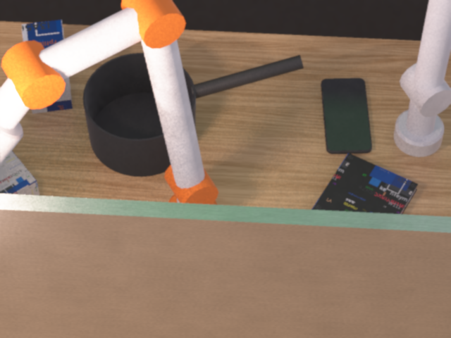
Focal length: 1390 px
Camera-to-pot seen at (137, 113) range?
2.18 meters
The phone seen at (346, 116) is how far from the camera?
2.17 meters
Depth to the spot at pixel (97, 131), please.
2.06 meters
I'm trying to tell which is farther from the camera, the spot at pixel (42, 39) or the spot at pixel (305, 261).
the spot at pixel (42, 39)
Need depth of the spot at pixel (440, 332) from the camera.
1.62 meters
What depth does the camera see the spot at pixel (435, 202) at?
2.08 meters
